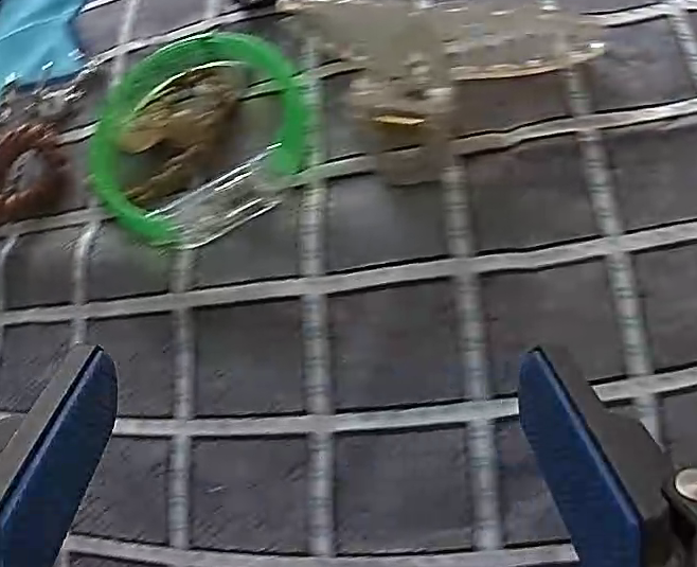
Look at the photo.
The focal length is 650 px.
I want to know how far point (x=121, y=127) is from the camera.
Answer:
217 millimeters
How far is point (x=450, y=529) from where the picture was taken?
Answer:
156 millimeters
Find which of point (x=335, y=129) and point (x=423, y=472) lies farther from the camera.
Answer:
Point (x=335, y=129)
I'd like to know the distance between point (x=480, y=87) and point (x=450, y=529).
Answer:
131 millimeters
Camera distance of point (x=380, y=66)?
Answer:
182 millimeters
